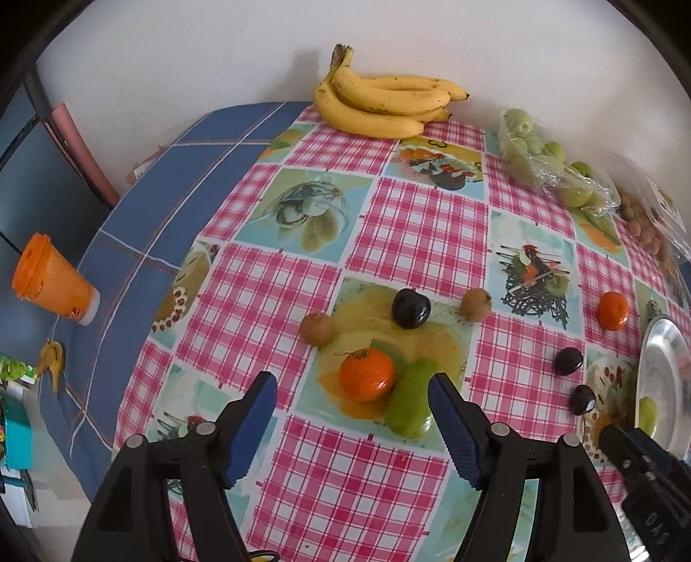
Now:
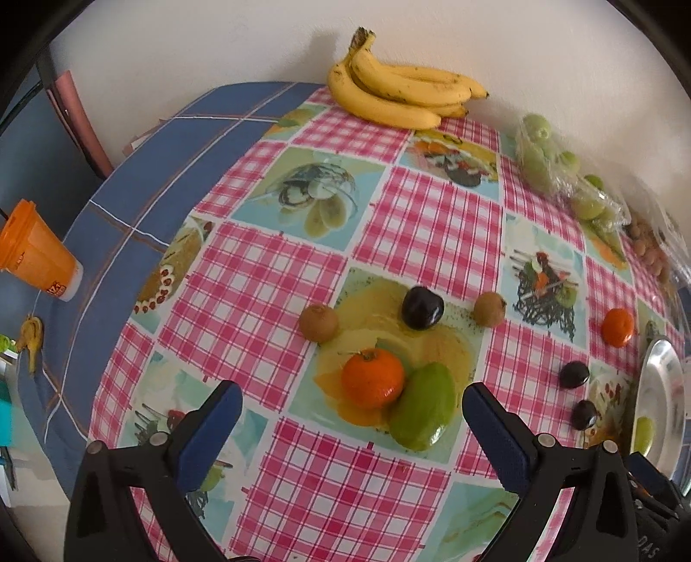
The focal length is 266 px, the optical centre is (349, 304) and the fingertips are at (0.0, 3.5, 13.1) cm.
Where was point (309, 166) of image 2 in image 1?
[302, 185]
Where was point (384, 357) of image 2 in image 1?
[374, 354]
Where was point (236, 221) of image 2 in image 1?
[239, 242]
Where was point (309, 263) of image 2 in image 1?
[307, 275]
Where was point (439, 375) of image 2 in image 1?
[427, 368]
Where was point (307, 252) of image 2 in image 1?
[305, 266]
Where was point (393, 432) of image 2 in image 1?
[389, 424]
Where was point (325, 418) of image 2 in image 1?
[328, 414]
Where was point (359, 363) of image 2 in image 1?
[352, 361]
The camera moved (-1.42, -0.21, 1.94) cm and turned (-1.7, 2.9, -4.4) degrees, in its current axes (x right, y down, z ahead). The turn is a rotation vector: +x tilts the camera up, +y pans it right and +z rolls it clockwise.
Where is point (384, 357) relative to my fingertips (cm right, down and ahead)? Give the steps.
In image 1: (374, 354)
Lens distortion: small
Without the rotation = (374, 354) rotated by (1.7, -2.9, 4.4) degrees = (357, 347)
Disparity in x = 357 − 384 = -27 px
Pixels from centre = 357 − 349 = 8 px
Depth = (focal length × move right − pixels from centre × move ahead) / disparity = (266 × (-1.42) − 8 × 1.94) / (-27) = (-377.72 − 15.52) / (-27) = -393.24 / (-27) = 14.6 cm
Right of the camera = (x − centre x) × depth / focal length = (384 − 349) × 14.6 / 266 = 1.9 cm
Down from the camera = (y − centre y) × depth / focal length = (357 − 304) × 14.6 / 266 = 2.9 cm
Offset = (right, down, depth) − fingertips = (1.9, 2.9, 14.6) − (0.0, 3.5, 13.1) = (1.9, -0.6, 1.5) cm
If I closed now, would that point be between the fingertips? no
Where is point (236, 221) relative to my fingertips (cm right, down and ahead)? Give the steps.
In image 1: (239, 242)
Lens distortion: too large to triangulate
Estimated depth ≈ 21.7 cm
Right of the camera ≈ -10.3 cm
Down from the camera ≈ -7.5 cm
Offset = (right, down, depth) − fingertips = (-10.3, -7.5, 21.7) − (0.0, 3.5, 13.1) = (-10.3, -11.0, 8.6) cm
If I closed now, would that point be between the fingertips? no
